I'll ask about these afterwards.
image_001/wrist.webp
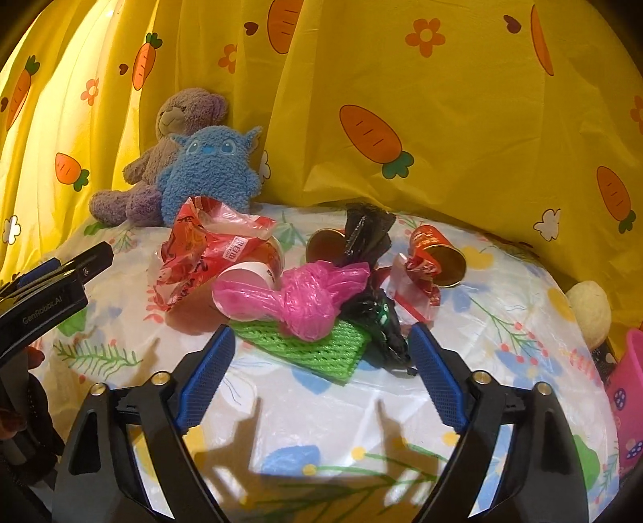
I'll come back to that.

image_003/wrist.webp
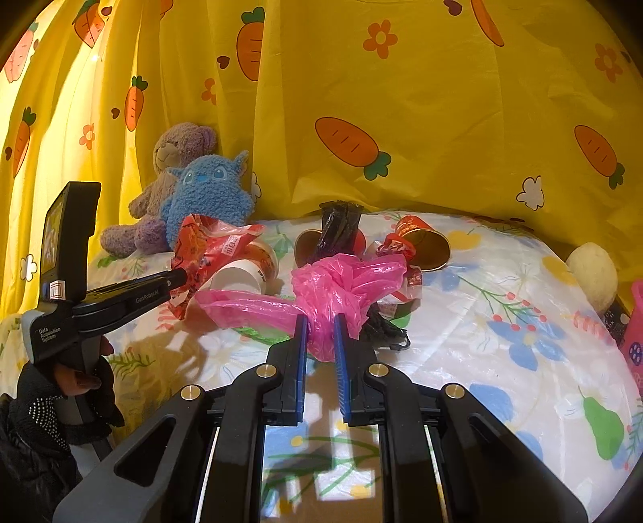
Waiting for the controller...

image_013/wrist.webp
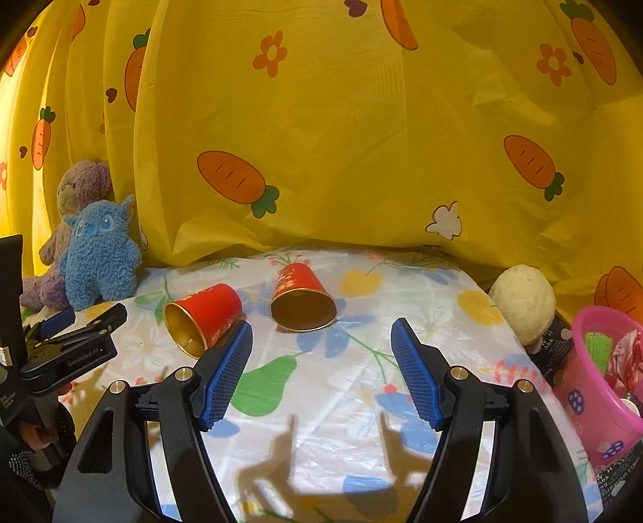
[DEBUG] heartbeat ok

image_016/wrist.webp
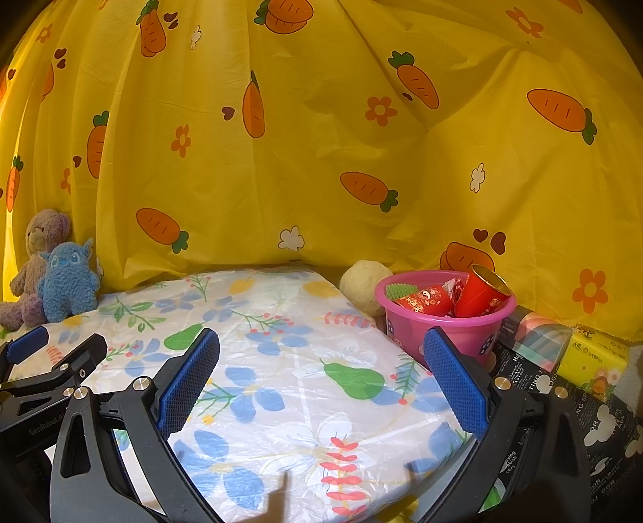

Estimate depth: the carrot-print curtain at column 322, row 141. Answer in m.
0.592
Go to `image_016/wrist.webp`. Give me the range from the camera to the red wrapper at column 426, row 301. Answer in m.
0.332
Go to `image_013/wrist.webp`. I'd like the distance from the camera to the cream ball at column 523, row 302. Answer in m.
0.290
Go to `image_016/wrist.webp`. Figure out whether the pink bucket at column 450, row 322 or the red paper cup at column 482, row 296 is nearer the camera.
pink bucket
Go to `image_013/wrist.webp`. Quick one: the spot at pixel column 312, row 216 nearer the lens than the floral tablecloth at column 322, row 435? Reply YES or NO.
NO.
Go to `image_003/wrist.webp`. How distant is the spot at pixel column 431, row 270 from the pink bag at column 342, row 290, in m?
0.223
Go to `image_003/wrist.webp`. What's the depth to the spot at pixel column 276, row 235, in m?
0.436
